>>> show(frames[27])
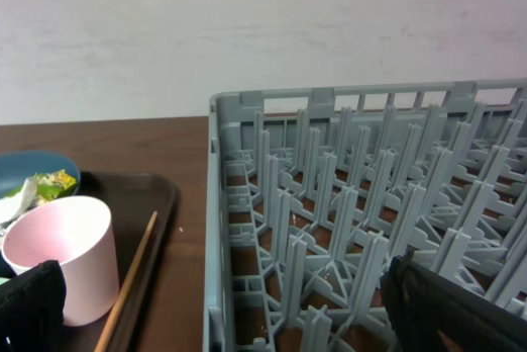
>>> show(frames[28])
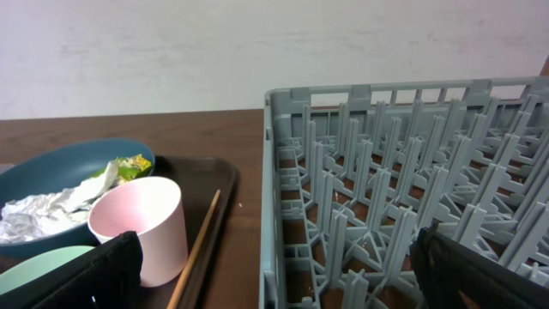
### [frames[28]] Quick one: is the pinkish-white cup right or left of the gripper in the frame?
left

